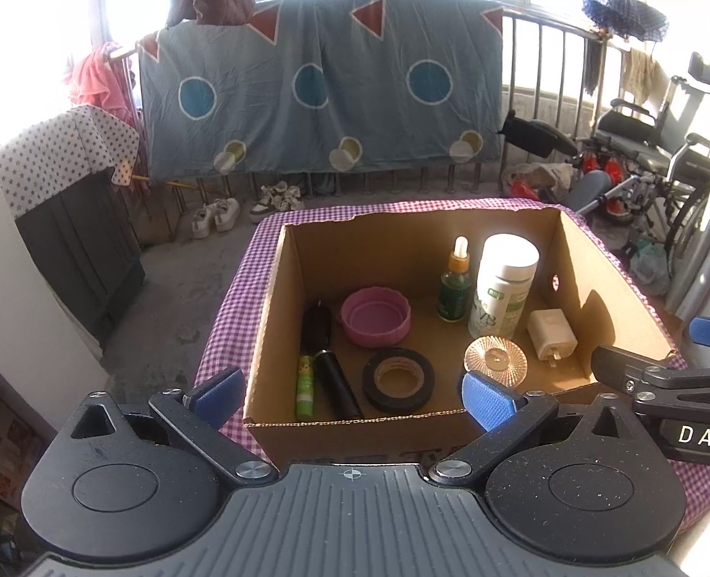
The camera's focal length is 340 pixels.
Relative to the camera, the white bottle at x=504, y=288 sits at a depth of 26.5 cm.
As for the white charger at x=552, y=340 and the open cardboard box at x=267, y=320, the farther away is the white charger.
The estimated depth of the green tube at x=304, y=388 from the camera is 28.0 cm.
